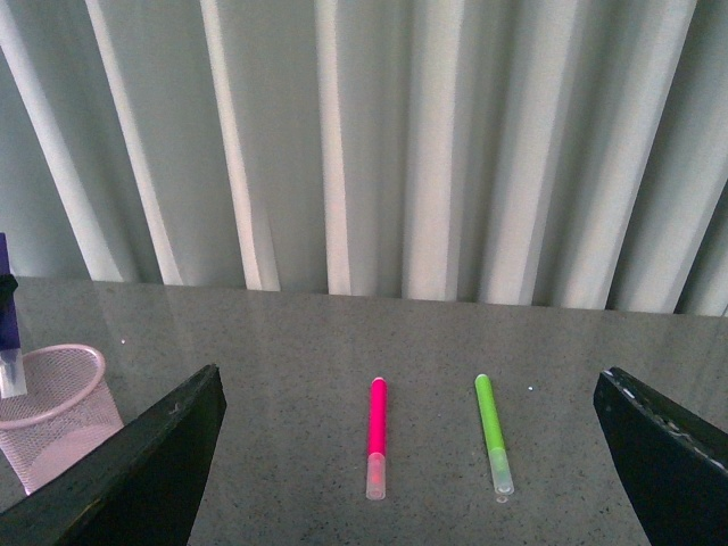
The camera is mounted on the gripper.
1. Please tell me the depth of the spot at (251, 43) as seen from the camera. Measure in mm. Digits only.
513
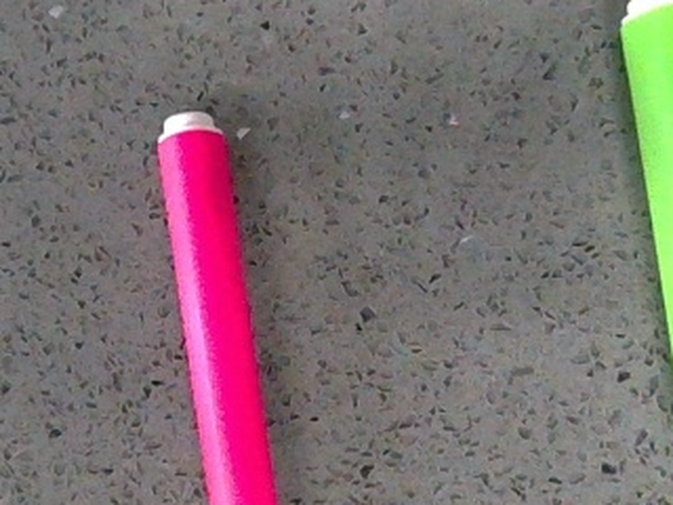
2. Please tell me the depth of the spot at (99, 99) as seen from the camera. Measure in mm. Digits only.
201
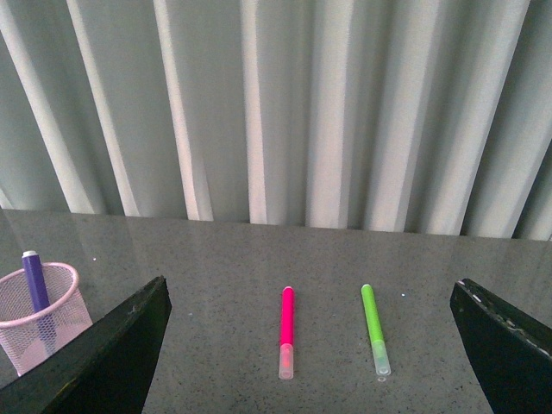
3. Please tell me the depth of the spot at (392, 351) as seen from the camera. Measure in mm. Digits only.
399
